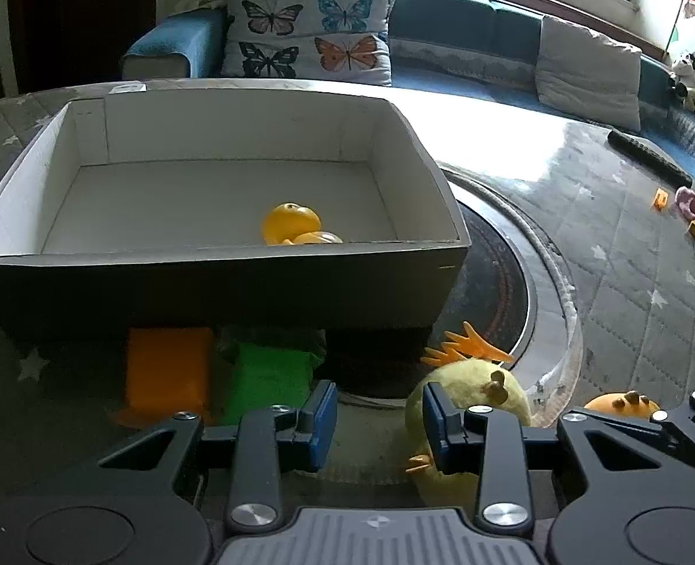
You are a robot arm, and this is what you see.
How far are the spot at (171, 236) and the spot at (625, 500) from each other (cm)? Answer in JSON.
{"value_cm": 29.5}
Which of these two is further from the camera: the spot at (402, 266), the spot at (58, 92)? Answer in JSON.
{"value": "spot at (58, 92)"}
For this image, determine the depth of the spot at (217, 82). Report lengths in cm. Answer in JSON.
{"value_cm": 50.8}
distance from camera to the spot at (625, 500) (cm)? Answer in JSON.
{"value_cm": 5.4}
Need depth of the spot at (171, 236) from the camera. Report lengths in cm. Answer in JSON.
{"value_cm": 28.5}
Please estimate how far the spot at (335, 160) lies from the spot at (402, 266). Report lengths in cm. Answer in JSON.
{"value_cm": 18.9}
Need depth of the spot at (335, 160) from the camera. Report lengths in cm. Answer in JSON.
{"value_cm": 37.5}
